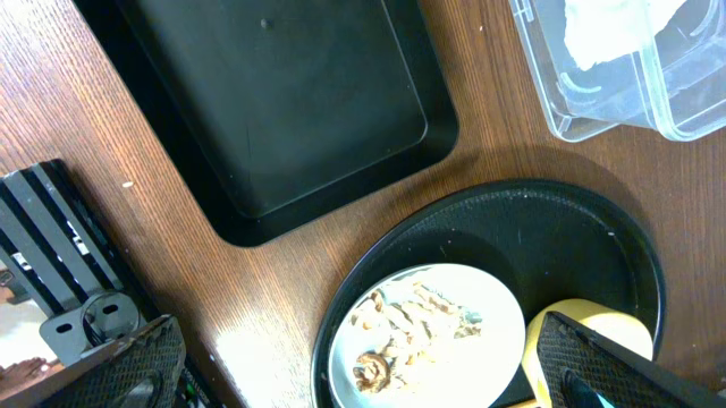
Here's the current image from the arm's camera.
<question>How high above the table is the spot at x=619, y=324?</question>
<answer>5.0 centimeters</answer>
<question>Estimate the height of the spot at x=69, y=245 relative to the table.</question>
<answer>2.1 centimeters</answer>
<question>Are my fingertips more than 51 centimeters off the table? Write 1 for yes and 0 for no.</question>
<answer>0</answer>
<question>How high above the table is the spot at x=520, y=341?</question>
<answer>2.2 centimeters</answer>
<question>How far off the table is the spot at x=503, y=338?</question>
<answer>1.6 centimeters</answer>
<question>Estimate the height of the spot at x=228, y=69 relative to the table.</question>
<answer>0.0 centimeters</answer>
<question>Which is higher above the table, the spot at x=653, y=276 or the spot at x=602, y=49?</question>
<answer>The spot at x=602, y=49</answer>
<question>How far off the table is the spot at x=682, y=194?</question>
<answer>0.0 centimeters</answer>
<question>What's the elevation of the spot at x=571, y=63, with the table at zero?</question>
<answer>2.0 centimeters</answer>
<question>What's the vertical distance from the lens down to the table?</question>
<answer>29.4 centimeters</answer>
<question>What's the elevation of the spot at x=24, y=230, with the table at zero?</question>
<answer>2.1 centimeters</answer>
